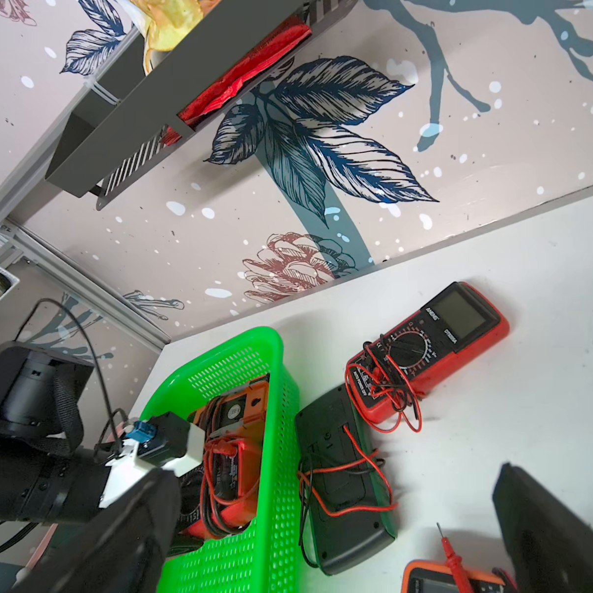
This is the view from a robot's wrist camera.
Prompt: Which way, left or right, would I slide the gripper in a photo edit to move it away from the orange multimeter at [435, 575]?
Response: left

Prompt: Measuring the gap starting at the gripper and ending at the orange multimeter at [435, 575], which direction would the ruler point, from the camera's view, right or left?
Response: right

